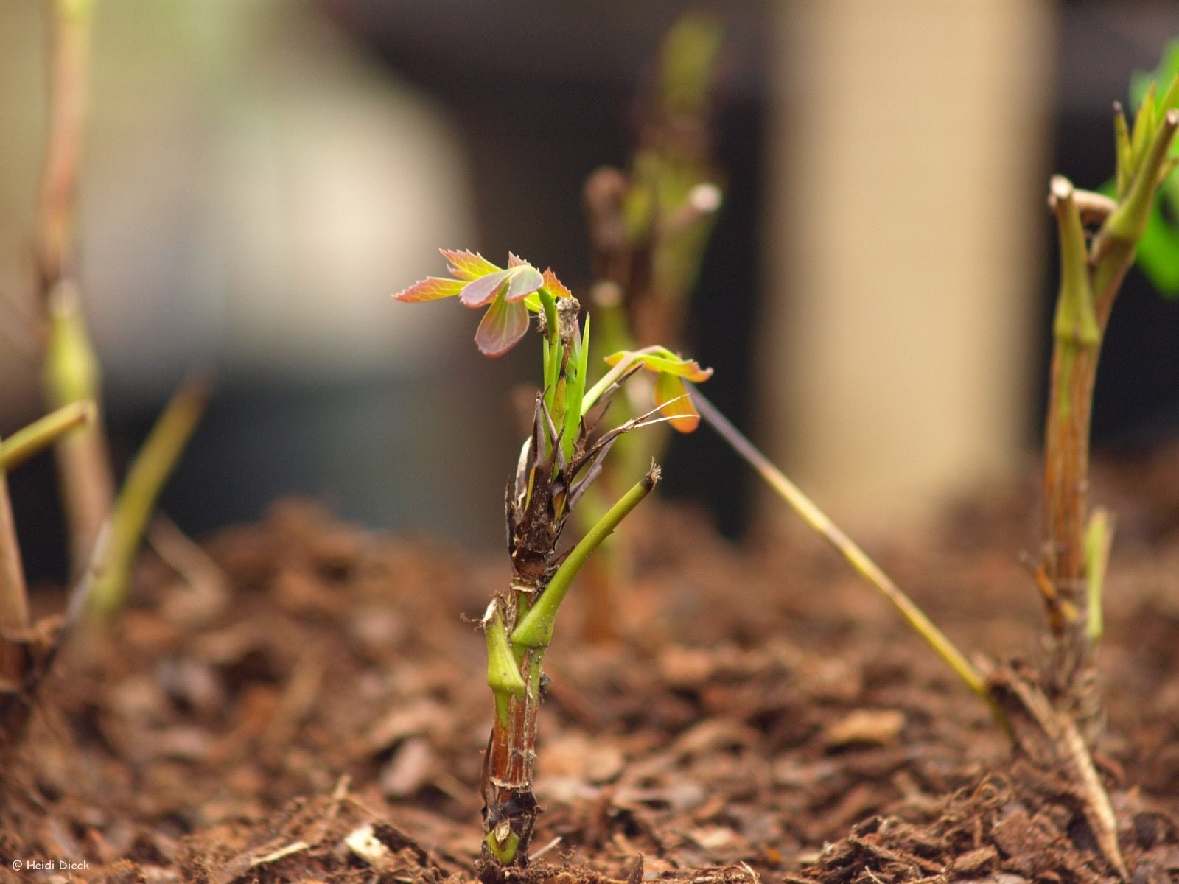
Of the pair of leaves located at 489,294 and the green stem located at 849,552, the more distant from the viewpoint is the green stem.
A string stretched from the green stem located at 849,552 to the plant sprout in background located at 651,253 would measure 10.9 centimeters.
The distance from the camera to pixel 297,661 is 32.7 centimeters.
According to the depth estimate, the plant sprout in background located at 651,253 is 32.0 centimeters from the camera.
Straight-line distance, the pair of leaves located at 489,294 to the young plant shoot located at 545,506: 3.1 centimeters.
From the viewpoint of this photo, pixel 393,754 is 27.9 centimeters away.
